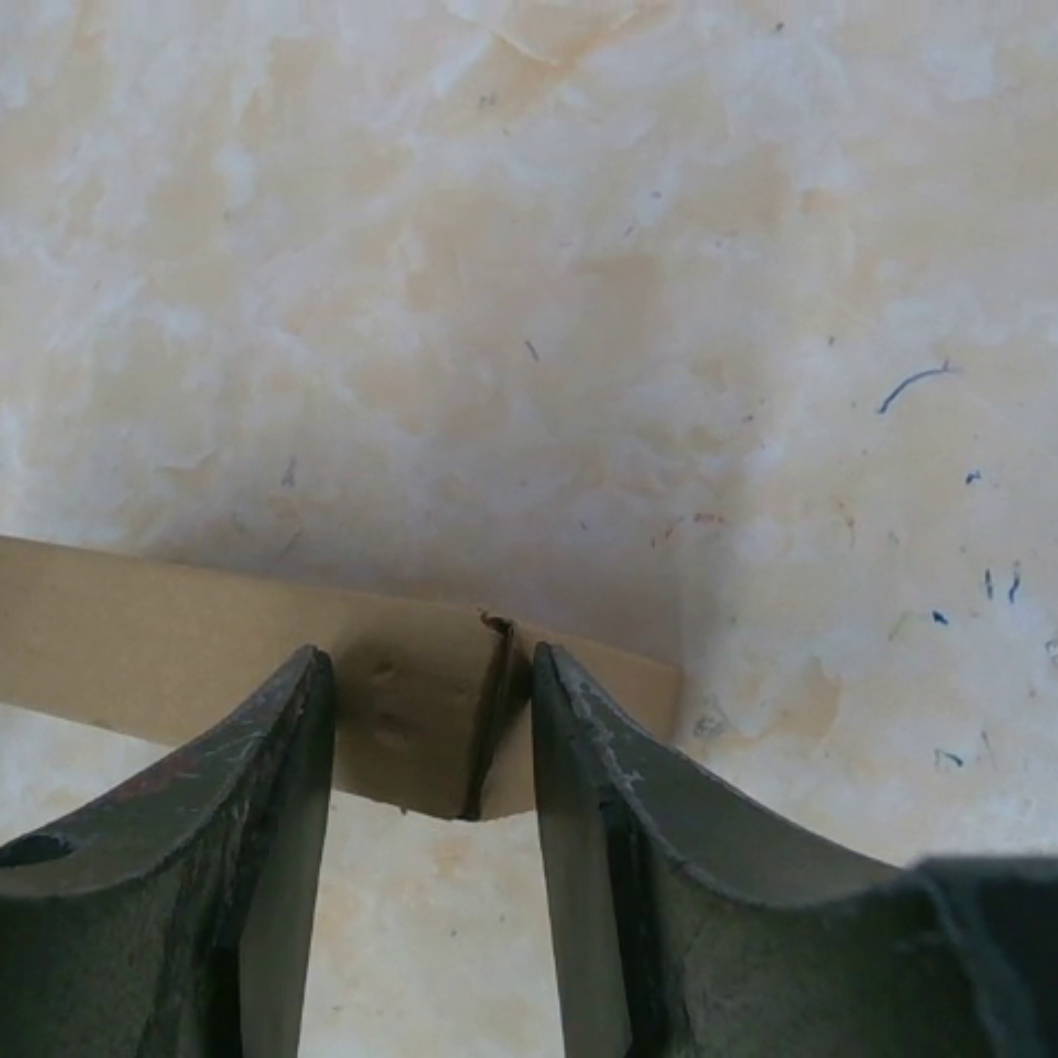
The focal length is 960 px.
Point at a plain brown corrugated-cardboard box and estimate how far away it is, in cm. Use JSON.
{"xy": [126, 644], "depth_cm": 16.5}
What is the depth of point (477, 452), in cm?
28.9
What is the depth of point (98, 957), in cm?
4.8
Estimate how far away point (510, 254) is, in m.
0.290
